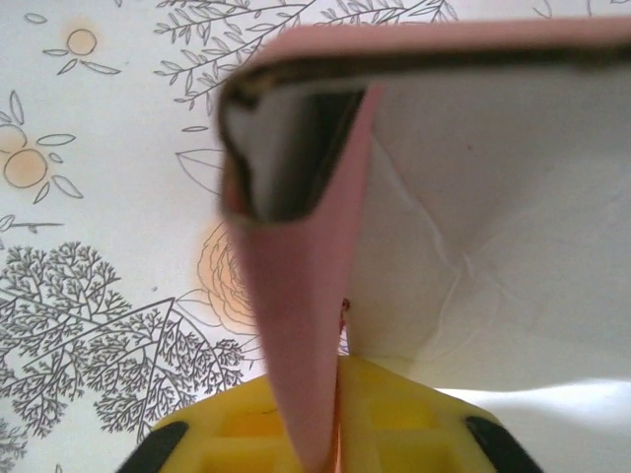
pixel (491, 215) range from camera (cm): 11.7
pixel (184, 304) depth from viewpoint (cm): 12.2
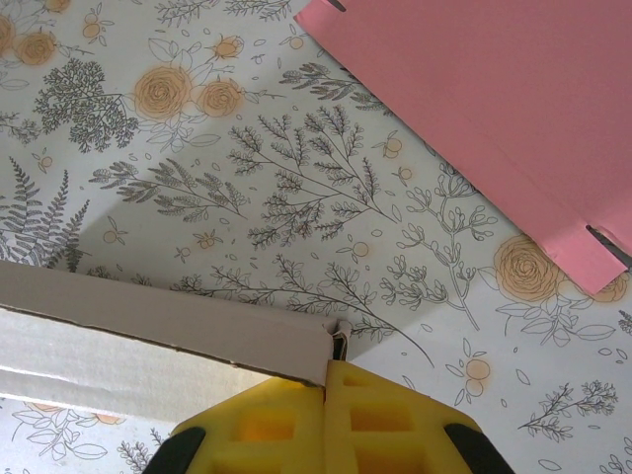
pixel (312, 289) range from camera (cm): 23.0
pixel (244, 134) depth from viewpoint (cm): 25.3
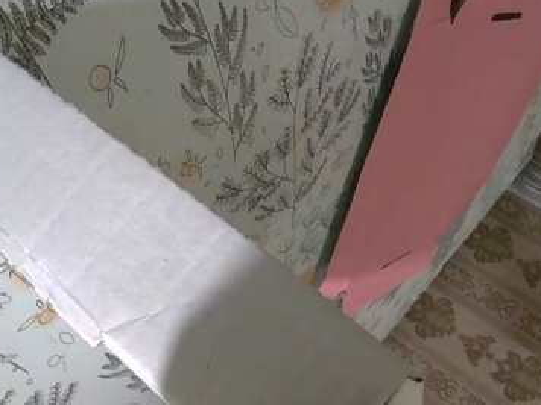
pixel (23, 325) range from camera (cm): 20.9
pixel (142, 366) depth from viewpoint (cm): 9.7
